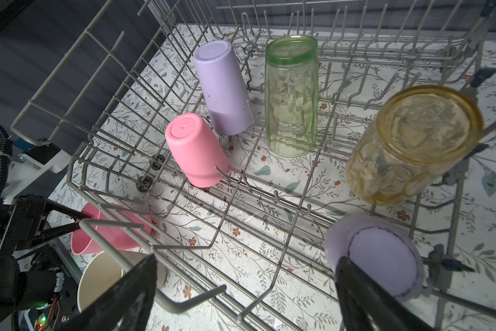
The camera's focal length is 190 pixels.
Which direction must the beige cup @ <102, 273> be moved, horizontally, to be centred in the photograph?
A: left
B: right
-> B
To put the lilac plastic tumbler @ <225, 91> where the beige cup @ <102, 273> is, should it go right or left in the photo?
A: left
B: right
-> A
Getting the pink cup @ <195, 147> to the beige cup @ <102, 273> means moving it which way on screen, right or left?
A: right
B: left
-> B
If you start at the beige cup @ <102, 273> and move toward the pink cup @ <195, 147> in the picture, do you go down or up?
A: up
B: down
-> A
